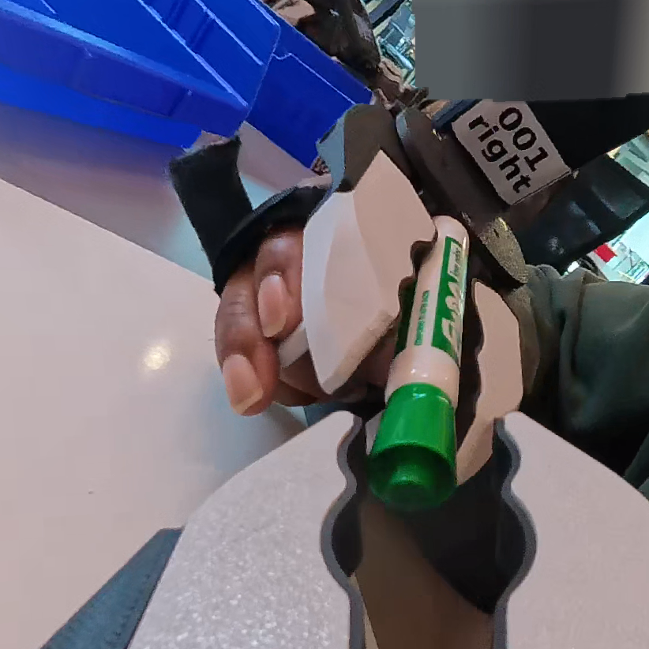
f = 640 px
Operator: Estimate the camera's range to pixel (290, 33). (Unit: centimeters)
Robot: around 81.8 cm
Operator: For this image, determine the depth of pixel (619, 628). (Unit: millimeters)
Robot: around 67 mm
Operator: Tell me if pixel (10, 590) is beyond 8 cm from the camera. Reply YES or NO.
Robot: YES
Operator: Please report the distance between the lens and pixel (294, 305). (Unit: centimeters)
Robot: around 17.9 cm
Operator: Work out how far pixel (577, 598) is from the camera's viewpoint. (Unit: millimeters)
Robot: around 72 mm
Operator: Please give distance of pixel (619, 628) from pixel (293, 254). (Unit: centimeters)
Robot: around 14.0 cm
